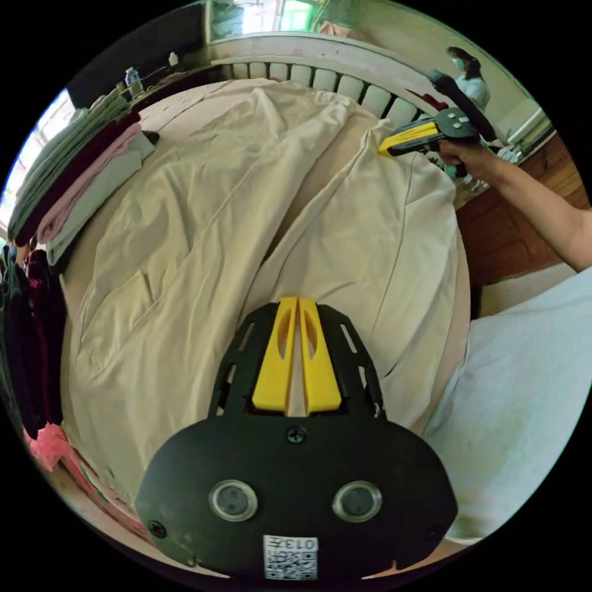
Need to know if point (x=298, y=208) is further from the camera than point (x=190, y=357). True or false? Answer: true
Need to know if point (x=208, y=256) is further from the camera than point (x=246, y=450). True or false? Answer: true
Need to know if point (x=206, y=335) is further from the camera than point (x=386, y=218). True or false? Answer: false
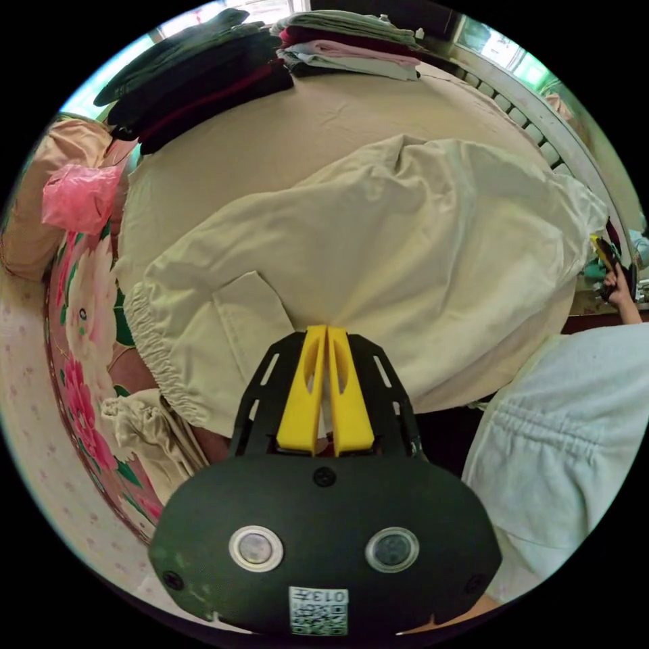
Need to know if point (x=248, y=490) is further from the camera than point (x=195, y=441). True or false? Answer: false
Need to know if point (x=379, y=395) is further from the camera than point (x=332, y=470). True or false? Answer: true
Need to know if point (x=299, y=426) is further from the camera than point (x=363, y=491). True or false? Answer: true
